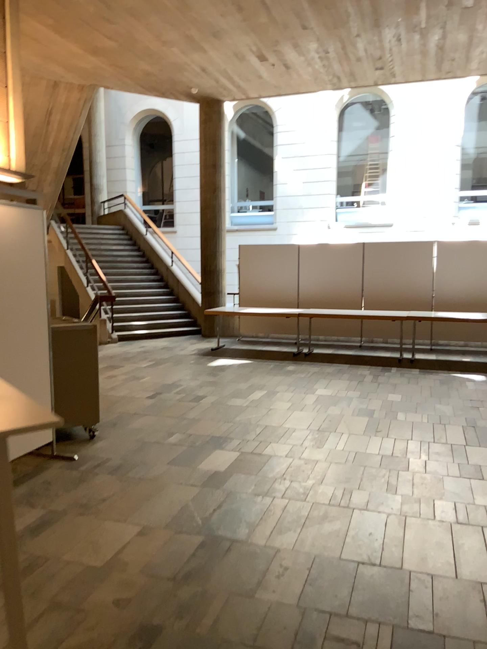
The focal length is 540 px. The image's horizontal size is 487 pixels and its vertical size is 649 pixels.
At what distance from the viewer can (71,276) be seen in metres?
4.36

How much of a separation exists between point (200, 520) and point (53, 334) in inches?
76.4

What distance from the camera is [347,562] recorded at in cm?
273

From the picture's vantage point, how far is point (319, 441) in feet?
14.9

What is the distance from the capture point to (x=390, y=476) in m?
3.83

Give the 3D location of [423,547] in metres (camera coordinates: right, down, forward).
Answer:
(0.97, 1.23, 2.88)

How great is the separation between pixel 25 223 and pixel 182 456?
208 cm

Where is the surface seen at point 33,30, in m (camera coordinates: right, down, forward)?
(-1.59, -2.18, 4.11)

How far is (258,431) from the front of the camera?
188 inches

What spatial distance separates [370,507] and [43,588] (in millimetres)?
1922

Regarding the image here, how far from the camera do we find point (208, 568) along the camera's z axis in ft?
8.81

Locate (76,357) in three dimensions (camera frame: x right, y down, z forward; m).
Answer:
(-1.37, 0.33, 4.46)

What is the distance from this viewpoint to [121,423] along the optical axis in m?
4.89

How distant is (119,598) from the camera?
244cm

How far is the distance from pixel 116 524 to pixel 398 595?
1592 mm

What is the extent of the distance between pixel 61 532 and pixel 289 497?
4.62ft

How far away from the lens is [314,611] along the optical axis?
7.73 ft
